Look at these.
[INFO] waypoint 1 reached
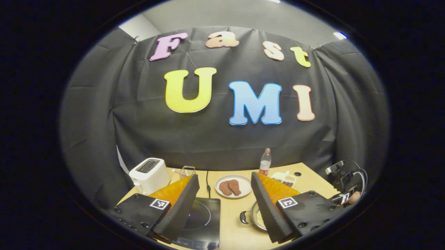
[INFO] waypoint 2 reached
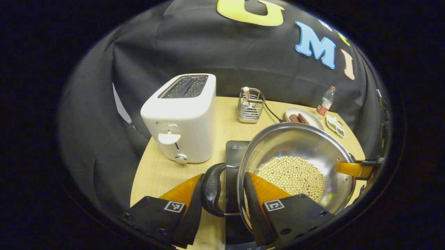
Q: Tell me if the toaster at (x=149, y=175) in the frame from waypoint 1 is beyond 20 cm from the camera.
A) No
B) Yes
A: B
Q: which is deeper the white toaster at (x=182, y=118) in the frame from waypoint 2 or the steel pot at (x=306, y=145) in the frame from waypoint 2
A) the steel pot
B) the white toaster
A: A
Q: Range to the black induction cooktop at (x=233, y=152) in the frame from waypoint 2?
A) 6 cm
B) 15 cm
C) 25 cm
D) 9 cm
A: C
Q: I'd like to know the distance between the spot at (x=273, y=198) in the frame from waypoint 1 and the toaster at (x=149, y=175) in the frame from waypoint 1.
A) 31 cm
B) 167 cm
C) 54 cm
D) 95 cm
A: C
